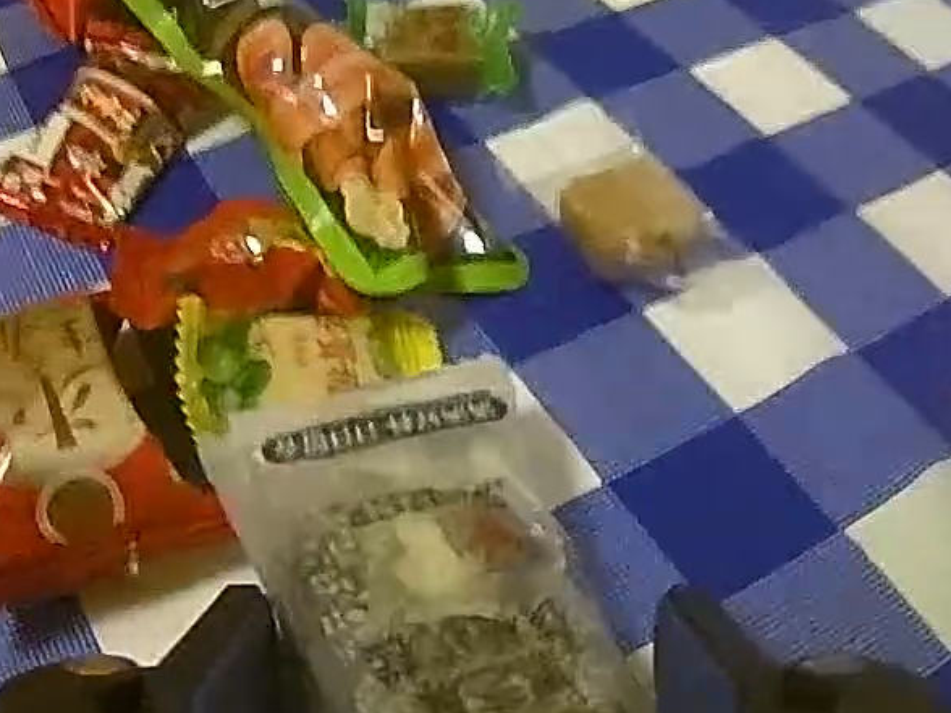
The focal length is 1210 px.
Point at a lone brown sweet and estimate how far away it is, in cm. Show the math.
Pixel: (631, 219)
Endpoints: (598, 164), (677, 283)
Apparent size = √((677 − 598)² + (283 − 164)²) = 143 px
Physical size ≈ 2.7 cm
Depth = focal length × physical size / apparent size = 1210 × 2.7 / 143 = 22.8 cm
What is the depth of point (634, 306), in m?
0.22
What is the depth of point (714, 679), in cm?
11.1
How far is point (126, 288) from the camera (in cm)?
19.6
